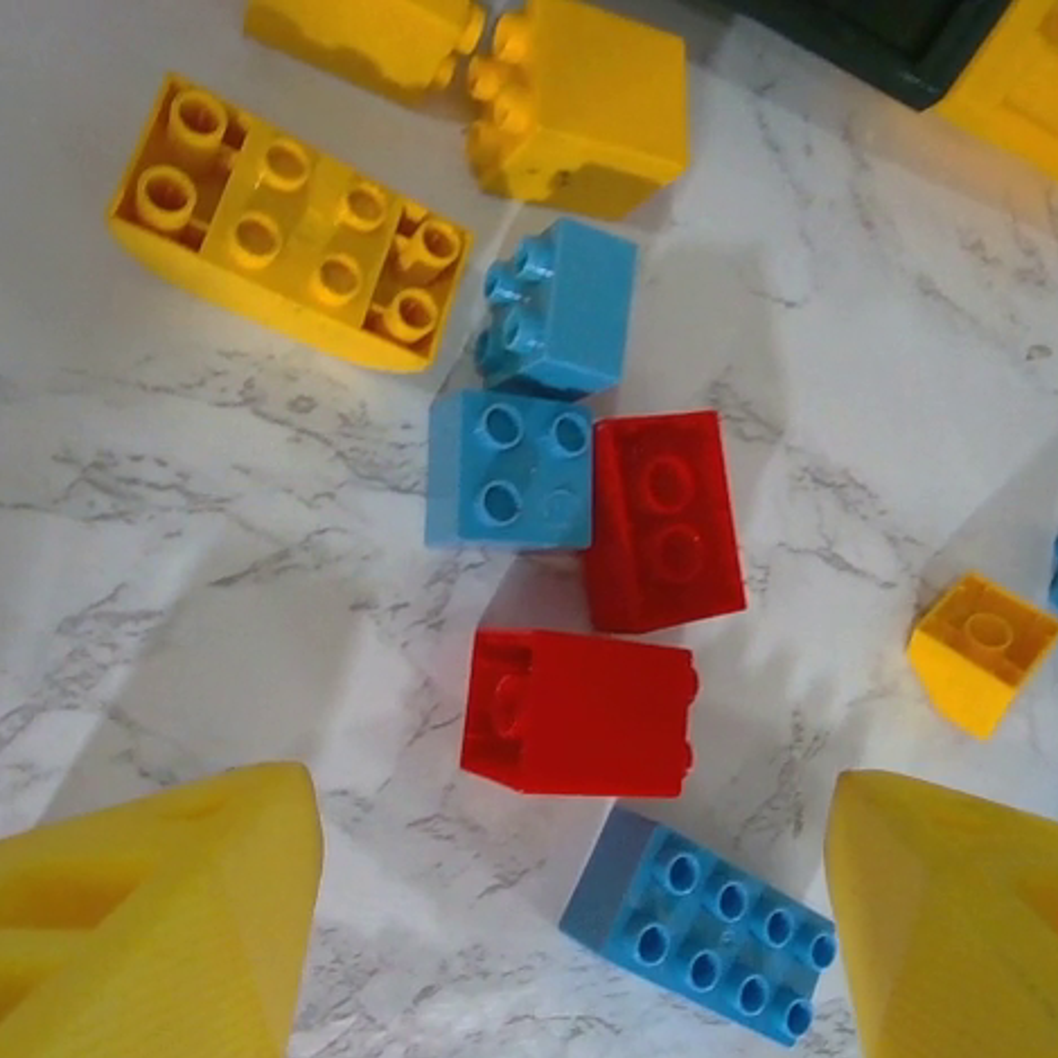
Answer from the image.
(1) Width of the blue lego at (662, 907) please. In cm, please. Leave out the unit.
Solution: 3.0
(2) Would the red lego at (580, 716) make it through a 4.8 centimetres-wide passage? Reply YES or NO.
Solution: YES
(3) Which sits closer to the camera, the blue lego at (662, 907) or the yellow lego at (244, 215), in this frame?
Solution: yellow lego
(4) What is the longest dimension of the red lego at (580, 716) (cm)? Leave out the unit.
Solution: 4.8
